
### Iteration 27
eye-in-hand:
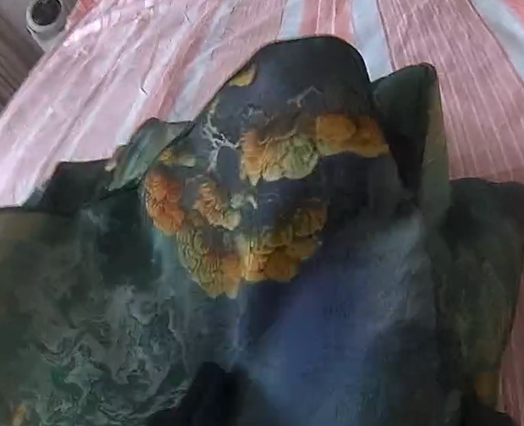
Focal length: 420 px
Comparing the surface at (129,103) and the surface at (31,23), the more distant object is the surface at (31,23).
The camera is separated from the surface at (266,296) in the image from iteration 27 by 11.1 centimeters.
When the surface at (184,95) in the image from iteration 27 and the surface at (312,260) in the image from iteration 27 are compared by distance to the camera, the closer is the surface at (312,260) in the image from iteration 27.

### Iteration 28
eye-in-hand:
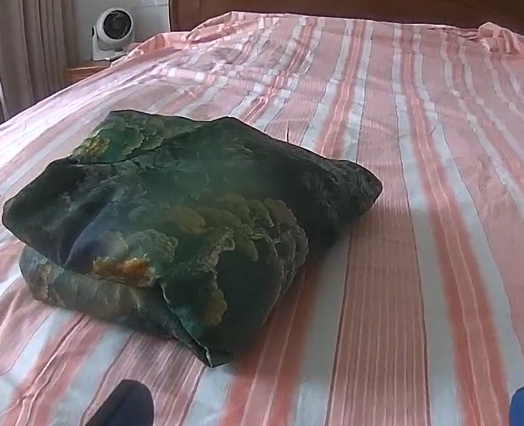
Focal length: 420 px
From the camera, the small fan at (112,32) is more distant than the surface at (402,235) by 152.3 centimeters.
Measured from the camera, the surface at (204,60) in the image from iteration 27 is 44.6 centimeters away.
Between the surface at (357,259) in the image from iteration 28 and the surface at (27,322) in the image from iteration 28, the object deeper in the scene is the surface at (357,259) in the image from iteration 28.
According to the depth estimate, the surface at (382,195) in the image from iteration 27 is 11.0 centimeters from the camera.
